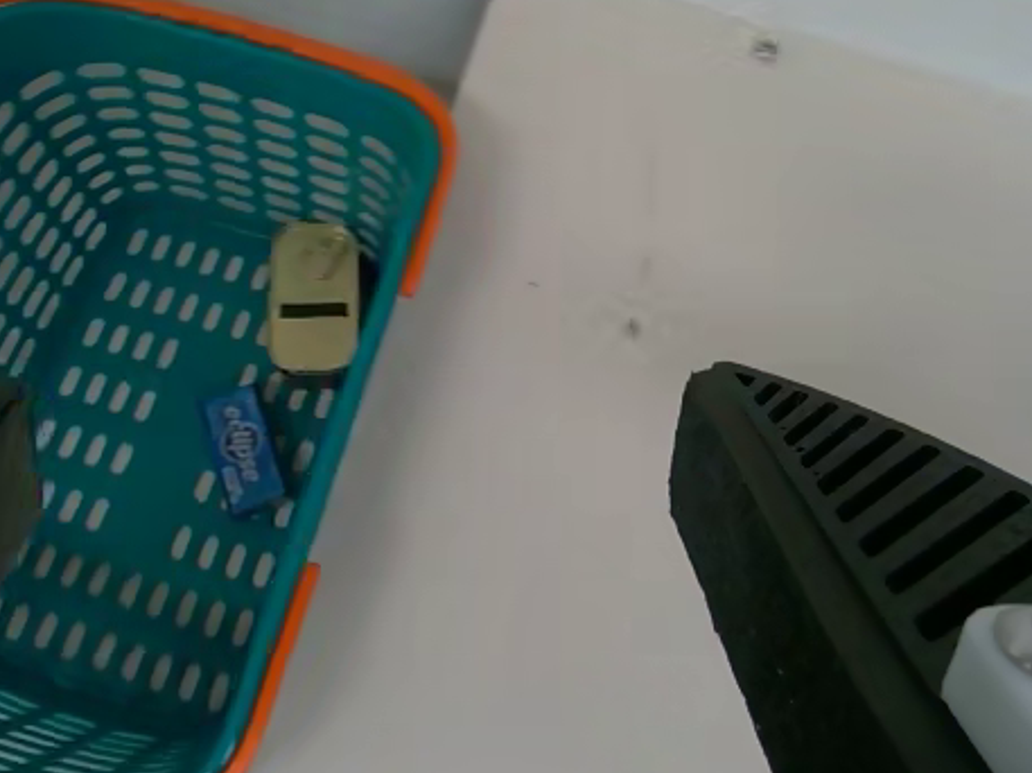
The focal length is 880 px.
Could you tell me whether the blue box near x=242, y=450 would fit into a gap 2 cm wide? Answer yes or no.
=> No.
How long is the blue box near x=242, y=450 in actual size?
=> 7.6 cm.
